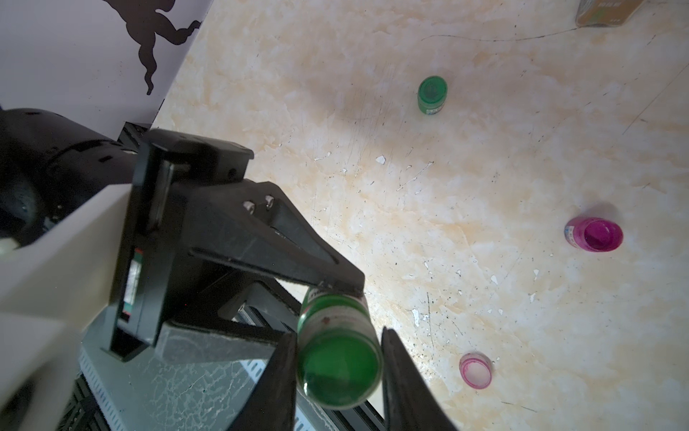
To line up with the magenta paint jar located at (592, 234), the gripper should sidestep right.
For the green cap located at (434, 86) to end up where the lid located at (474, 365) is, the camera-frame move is 5 centimeters to the right, 31 centimeters down and 0 centimeters forward.
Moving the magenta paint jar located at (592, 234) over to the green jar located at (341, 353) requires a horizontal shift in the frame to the left.
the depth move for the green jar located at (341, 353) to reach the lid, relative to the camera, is farther
